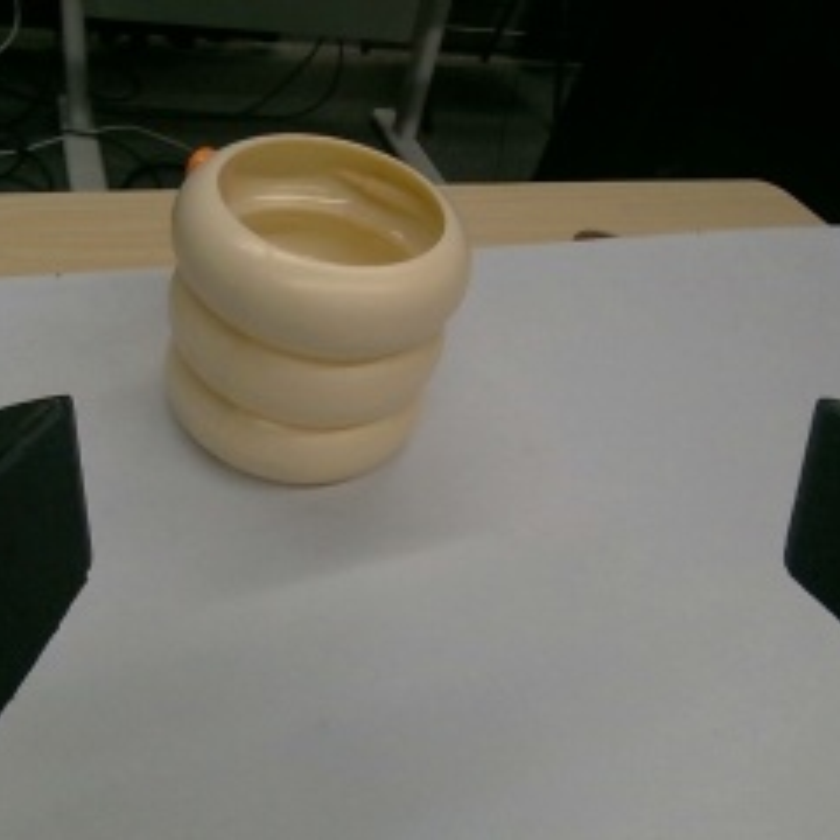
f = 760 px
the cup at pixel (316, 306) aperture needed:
9.6 cm
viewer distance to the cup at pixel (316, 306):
23.0 cm
